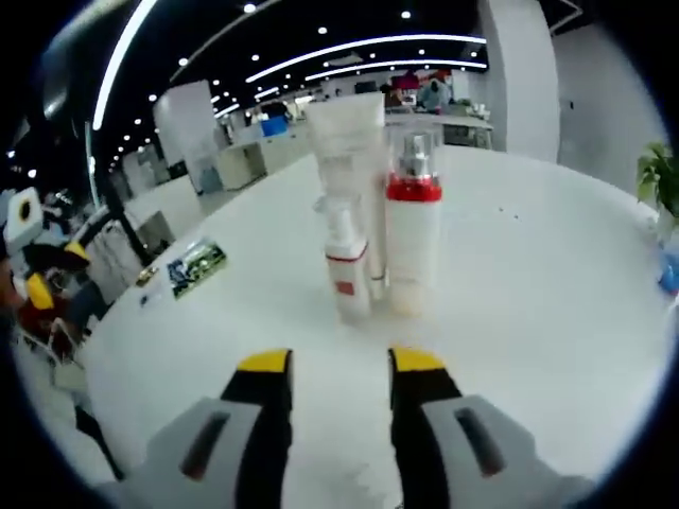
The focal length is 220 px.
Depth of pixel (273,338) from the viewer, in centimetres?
20.4
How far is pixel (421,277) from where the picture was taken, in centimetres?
16.4
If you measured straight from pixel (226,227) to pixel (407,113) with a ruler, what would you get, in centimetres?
323.7
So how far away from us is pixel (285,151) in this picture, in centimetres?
257.5
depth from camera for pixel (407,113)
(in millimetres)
2694
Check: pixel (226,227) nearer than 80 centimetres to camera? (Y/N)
Y
